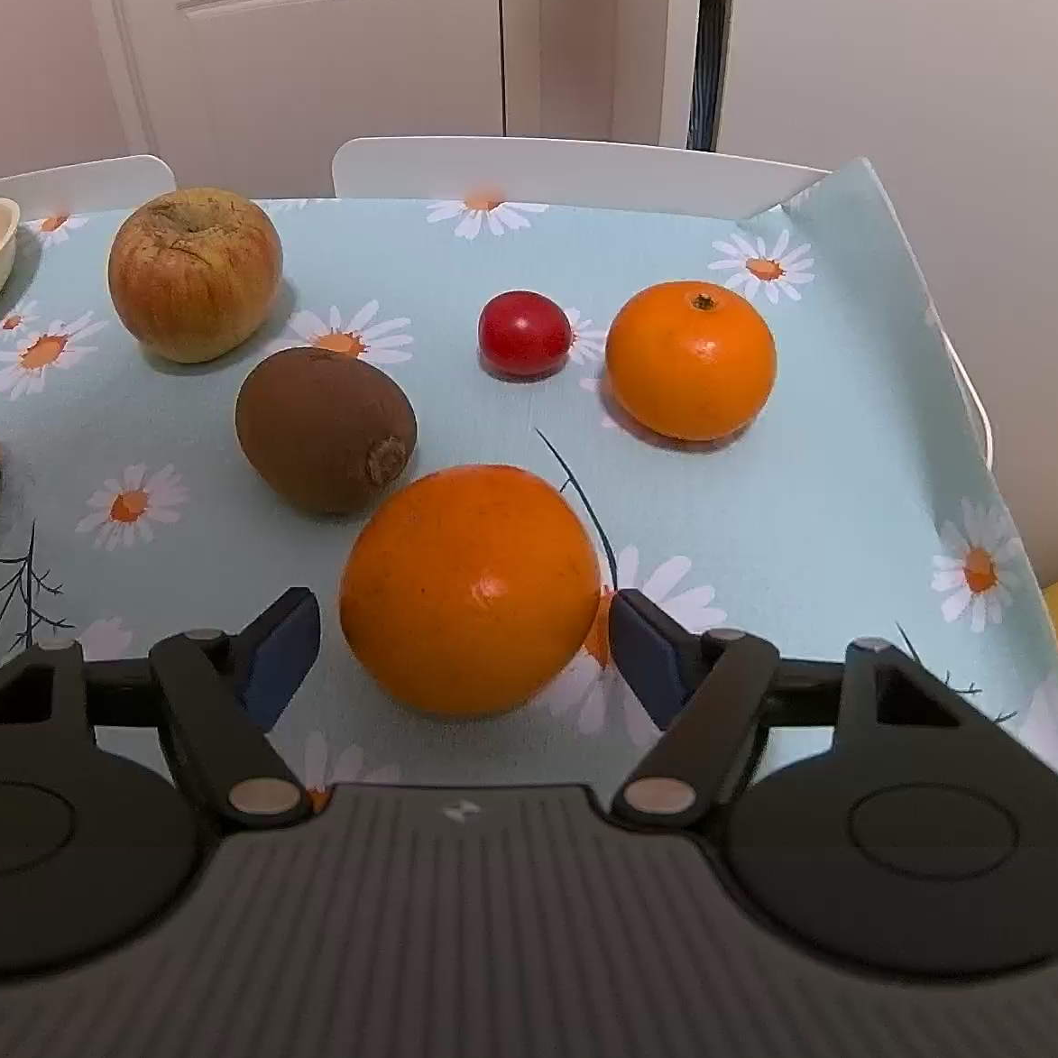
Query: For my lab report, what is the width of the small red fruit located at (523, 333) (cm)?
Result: 3.4 centimetres
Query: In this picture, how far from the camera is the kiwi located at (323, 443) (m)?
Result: 0.188 metres
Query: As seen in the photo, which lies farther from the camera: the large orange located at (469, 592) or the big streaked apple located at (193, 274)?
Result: the big streaked apple
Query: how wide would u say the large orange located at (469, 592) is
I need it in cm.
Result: 5.1 centimetres
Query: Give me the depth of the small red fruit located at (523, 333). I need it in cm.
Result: 23.2 centimetres
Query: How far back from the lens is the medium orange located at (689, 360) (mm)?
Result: 196 millimetres
